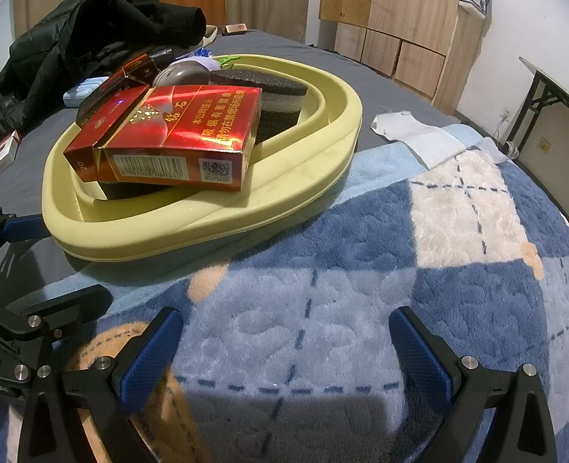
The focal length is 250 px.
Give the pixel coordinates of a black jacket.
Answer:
(100, 28)

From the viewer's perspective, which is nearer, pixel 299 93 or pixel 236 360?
pixel 236 360

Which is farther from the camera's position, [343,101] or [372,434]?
[343,101]

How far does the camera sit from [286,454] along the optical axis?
68 millimetres

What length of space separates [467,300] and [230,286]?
12.0cm

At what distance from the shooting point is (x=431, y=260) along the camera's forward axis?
0.385 ft

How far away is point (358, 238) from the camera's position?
12.6cm

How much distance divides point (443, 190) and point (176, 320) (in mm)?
176

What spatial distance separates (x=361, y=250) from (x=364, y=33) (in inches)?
79.95

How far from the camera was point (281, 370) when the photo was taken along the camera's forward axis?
9.1 cm

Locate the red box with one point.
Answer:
(177,138)

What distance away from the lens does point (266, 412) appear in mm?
79

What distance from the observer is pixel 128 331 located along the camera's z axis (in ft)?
0.325

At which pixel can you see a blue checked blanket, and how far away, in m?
[445, 244], 0.122 m

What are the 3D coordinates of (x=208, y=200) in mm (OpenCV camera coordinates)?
(-32, -13, 103)

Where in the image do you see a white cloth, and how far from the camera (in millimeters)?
[417, 134], 185 millimeters

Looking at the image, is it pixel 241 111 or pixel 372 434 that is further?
pixel 241 111

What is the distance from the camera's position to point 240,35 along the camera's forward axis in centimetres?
49.1

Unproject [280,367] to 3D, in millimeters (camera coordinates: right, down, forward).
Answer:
(-2, 54, 91)

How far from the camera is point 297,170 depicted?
11.6 cm

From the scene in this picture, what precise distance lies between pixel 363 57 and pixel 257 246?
202.9cm
